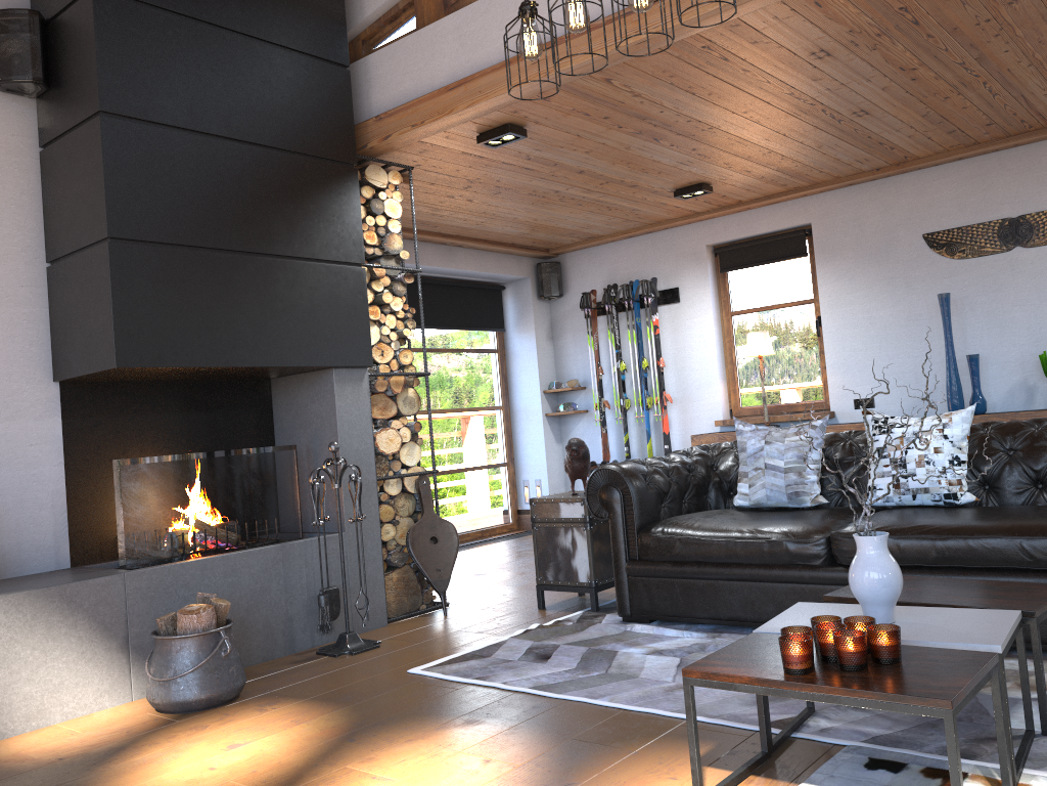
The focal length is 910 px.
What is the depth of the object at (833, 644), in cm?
226.0
